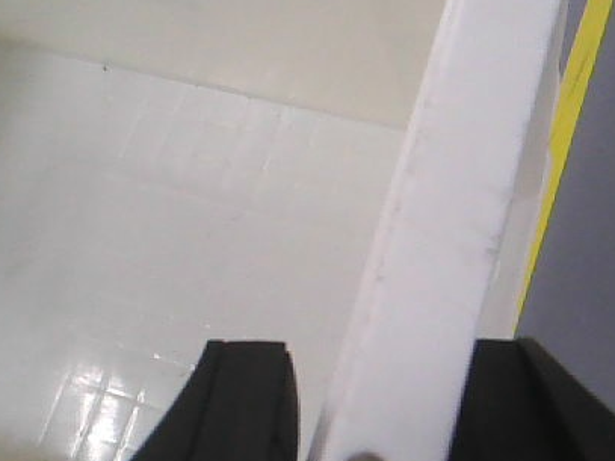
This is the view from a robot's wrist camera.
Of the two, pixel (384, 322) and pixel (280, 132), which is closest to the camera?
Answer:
pixel (384, 322)
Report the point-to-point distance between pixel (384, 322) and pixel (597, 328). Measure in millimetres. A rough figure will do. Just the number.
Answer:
1195
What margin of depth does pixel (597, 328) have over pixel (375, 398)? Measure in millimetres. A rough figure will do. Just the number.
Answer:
1098
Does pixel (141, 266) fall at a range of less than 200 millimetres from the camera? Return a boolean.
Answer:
False
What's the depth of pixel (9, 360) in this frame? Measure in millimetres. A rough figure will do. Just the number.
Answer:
354
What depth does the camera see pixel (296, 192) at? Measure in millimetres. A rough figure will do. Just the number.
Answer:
350
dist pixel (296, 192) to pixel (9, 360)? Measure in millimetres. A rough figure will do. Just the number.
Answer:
149
